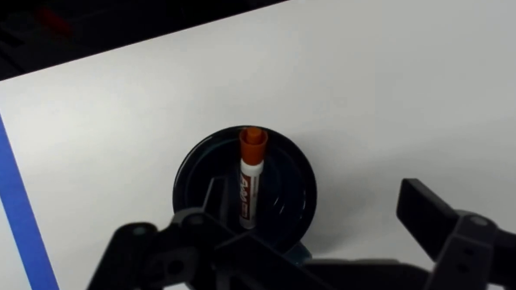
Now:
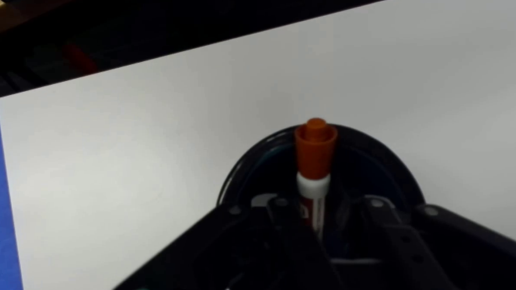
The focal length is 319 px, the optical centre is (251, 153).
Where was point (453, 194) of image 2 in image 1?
[363, 160]
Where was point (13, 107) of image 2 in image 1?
[7, 91]
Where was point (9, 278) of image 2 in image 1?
[27, 226]
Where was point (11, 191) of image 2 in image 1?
[18, 161]
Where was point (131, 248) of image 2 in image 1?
[118, 203]
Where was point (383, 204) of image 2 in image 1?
on the gripper
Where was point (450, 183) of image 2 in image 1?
[361, 152]
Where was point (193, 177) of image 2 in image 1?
[163, 149]
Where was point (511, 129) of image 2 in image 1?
[414, 109]
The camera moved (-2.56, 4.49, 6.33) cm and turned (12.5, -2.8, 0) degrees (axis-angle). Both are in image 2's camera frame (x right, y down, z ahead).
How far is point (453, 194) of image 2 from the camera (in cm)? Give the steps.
Same point in image 1: (363, 160)
Lens distortion: small
Without the rotation = (363, 160) rotated by (-12.5, 2.8, 0) degrees = (385, 232)
Parallax in x = 385 - 453 = -68 px
Pixels from centre = 385 - 251 = 134 px
Depth = (focal length * move right - pixels from centre * move ahead) / parallax = (319 * (-2.56) - 134 * 6.33) / (-68) = (-816.64 - 848.22) / (-68) = -1664.86 / (-68) = 24.5 cm
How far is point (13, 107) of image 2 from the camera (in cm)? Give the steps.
Same point in image 1: (7, 91)
Lens distortion: small
Without the rotation = (7, 91) rotated by (-12.5, 2.8, 0) degrees = (35, 162)
Parallax in y = 162 - 107 = 55 px
Pixels from centre = 162 - 153 = 9 px
Depth = (focal length * move down - pixels from centre * move ahead) / parallax = (319 * 4.49 - 9 * 6.33) / 55 = (1432.31 - 56.97) / 55 = 1375.34 / 55 = 25.0 cm
